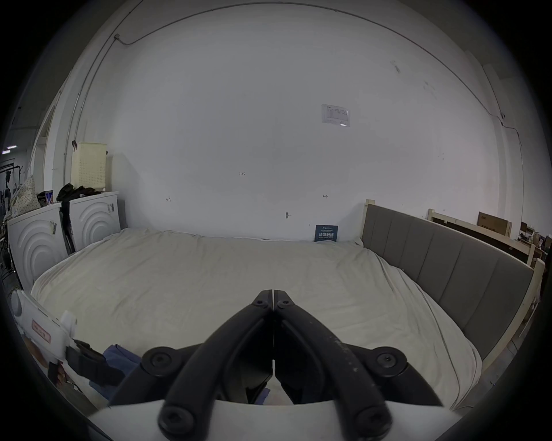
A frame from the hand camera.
From where this photo was taken, how far away is the surface at (247, 116)?
Options: 102.0 centimeters | 219.0 centimeters | 47.5 centimeters
Answer: 102.0 centimeters
From where this photo was taken, how far away is the surface at (171, 185)?
Options: 14.3 centimeters | 57.0 centimeters | 113.8 centimeters | 28.6 centimeters
Answer: 113.8 centimeters
From where this photo was taken, how far away is the surface at (416, 197)?
Options: 390.3 centimeters | 61.8 centimeters | 114.3 centimeters | 211.2 centimeters
Answer: 114.3 centimeters
From where this photo was taken, how far away is the surface at (300, 255)?
Options: 90.1 centimeters | 158.3 centimeters | 278.1 centimeters
Answer: 90.1 centimeters
From where this photo was taken, how far away is the surface at (355, 142)?
Options: 52.8 centimeters | 106.0 centimeters
Answer: 106.0 centimeters
From where this photo was taken, how far away is the surface at (196, 185)?
Options: 113.8 centimeters | 52.9 centimeters
Answer: 113.8 centimeters
how far away is the surface at (368, 219) from the camera in this shot
Options: 104.4 centimeters | 203.2 centimeters
Answer: 104.4 centimeters
Estimate the real-world distance between the surface at (171, 185) and the surface at (300, 255).
Options: 76.8 centimeters | 112.3 centimeters
Answer: 112.3 centimeters
